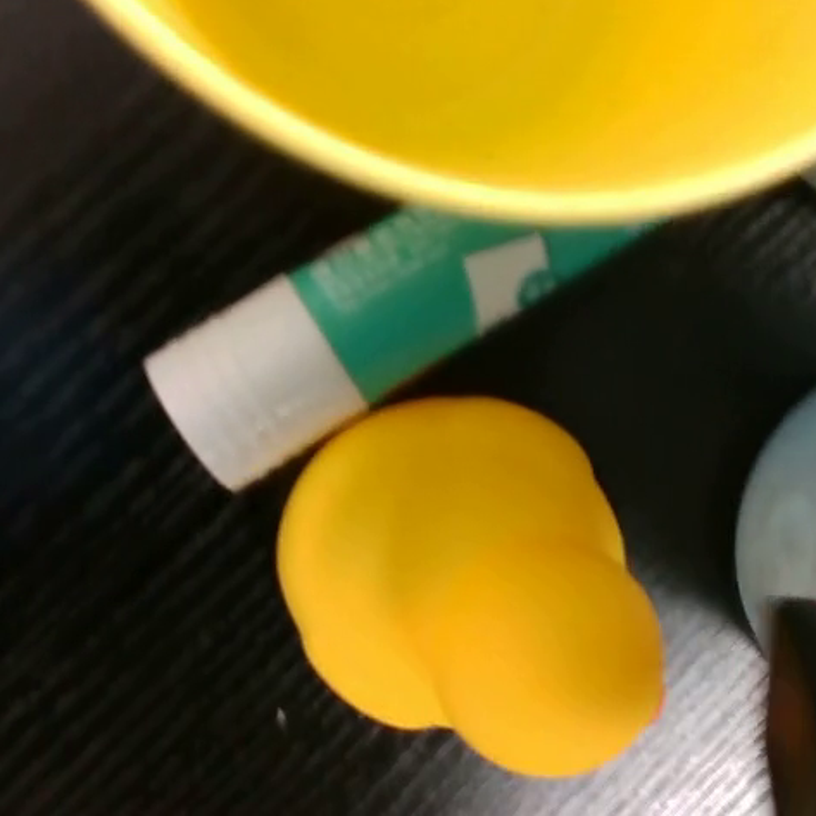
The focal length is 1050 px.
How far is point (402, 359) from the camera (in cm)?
13.1
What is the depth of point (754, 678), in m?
0.168
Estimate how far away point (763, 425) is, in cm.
16.4
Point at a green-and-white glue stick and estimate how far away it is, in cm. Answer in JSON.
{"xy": [389, 318], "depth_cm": 12.9}
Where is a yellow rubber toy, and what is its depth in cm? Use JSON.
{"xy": [475, 583], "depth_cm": 12.0}
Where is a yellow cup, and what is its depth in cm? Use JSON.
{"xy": [542, 92], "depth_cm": 13.9}
